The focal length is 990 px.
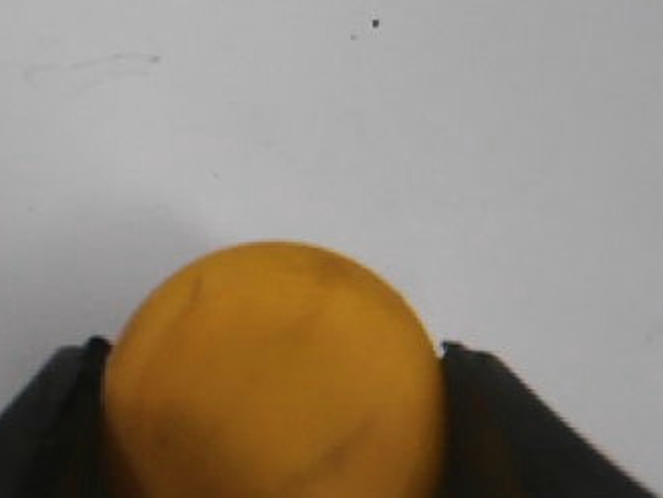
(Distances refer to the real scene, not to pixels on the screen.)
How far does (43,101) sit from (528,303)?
99 millimetres

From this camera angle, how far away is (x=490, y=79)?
0.196 meters

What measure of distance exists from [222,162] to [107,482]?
0.264 feet

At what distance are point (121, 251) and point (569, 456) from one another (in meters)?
0.103

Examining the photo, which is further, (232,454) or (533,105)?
(533,105)

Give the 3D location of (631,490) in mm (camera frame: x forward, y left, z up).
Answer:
(92, -27, -22)

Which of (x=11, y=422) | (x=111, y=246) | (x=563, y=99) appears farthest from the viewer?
(x=563, y=99)

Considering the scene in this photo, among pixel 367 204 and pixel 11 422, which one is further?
pixel 367 204

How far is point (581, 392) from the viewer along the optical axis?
0.193 metres

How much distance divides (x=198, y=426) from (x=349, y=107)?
9.4 centimetres

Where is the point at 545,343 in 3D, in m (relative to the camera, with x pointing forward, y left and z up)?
(0.193, -0.040, -0.018)

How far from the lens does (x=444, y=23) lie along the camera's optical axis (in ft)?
0.641

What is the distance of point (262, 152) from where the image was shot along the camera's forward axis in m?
0.186

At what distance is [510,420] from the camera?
10.6cm

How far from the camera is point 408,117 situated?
7.56 inches

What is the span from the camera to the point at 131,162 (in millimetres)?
180

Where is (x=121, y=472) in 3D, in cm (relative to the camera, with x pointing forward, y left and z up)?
(11.3, 2.4, -2.5)

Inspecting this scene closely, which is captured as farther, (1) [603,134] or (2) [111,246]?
(1) [603,134]

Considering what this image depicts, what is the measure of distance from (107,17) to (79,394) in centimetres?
9.3

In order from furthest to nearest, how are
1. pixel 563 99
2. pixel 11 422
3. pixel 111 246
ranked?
pixel 563 99 > pixel 111 246 > pixel 11 422

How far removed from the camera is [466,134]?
0.194 meters

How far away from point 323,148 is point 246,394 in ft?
0.277

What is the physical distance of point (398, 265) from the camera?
0.619 feet
